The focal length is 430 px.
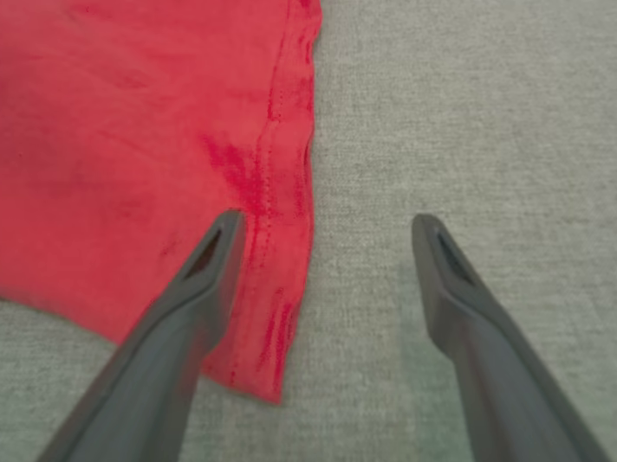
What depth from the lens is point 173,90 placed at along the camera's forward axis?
158 millimetres

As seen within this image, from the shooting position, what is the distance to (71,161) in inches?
5.35

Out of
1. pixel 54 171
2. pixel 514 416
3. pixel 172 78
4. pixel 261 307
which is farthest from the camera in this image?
pixel 172 78

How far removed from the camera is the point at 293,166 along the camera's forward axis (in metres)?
0.133

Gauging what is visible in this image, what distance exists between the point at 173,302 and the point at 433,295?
5.1 cm

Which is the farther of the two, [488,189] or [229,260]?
[488,189]

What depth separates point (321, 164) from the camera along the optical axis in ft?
0.452

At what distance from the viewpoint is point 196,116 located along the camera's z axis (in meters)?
0.151

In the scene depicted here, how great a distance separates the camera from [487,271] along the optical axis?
11.5 centimetres

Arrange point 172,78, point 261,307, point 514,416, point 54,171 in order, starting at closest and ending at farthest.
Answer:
point 514,416
point 261,307
point 54,171
point 172,78

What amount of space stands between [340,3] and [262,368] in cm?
17.5

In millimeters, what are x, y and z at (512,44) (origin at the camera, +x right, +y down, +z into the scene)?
(87, -80, 171)

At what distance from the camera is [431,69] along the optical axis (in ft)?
0.533

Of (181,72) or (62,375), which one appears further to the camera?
(181,72)

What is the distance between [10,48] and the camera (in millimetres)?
147

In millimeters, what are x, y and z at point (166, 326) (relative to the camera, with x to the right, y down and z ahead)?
(-25, 17, 77)

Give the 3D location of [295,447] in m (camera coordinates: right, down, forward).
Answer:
(-0.003, 0.048, 0.098)

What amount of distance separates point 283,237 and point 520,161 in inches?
3.20

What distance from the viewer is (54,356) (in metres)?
0.112

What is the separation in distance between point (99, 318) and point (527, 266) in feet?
0.381

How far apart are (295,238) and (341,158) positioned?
0.111 ft

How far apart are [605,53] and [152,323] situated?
0.199 metres
